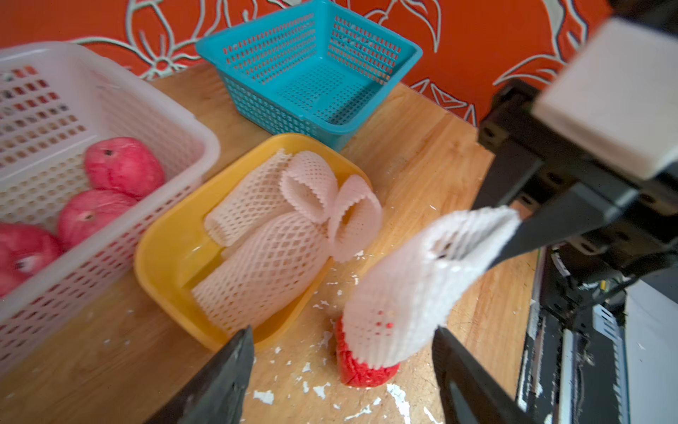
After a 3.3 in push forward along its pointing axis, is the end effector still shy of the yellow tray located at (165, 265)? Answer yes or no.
yes
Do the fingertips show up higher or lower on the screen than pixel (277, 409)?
higher
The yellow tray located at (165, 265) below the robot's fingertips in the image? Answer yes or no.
no
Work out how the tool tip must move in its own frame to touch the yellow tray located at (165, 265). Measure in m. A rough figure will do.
left 0.18 m; down 0.07 m; forward 0.13 m
